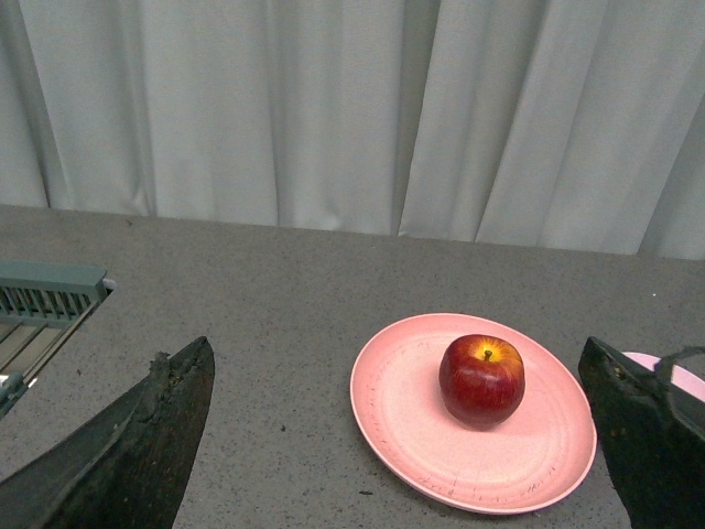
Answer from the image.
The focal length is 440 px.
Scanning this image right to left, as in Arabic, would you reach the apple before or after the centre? before
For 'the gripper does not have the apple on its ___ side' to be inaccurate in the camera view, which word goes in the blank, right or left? right
